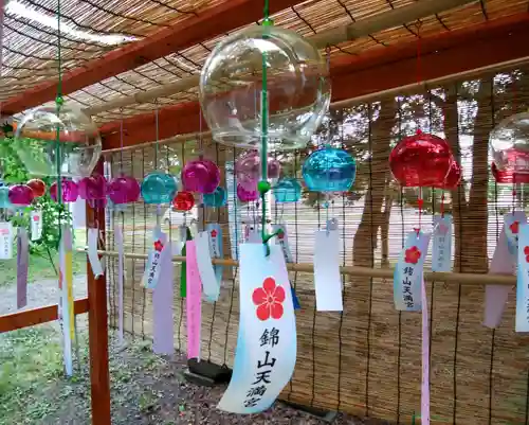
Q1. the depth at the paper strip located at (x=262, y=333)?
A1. 39.5 cm

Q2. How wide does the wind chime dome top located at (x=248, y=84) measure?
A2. 8.6 cm

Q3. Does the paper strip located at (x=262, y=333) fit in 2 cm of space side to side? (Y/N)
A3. N

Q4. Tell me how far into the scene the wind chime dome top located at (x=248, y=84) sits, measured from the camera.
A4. 41.8 cm

